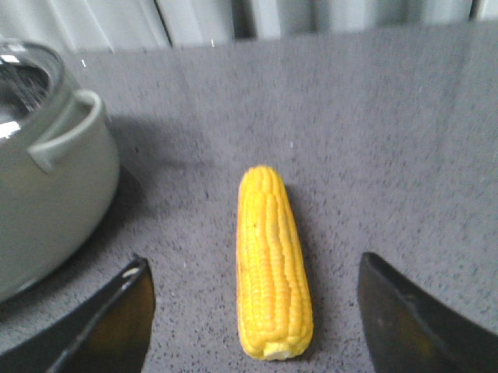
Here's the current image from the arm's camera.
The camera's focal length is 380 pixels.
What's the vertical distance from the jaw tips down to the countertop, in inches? The drop is 6.6 inches.
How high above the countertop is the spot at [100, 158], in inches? Its height is 2.6 inches.
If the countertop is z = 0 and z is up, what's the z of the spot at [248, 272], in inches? It's 1.7 inches up.
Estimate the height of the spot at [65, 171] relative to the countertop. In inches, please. It's 3.5 inches up.
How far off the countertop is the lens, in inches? It's 10.8 inches up.
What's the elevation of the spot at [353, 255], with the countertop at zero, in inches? Its height is 0.0 inches.
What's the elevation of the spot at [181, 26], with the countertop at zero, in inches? It's 1.0 inches up.
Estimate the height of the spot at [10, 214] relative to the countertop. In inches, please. It's 3.6 inches up.
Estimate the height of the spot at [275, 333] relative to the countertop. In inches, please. It's 1.8 inches up.
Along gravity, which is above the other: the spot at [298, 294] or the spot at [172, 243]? The spot at [298, 294] is higher.
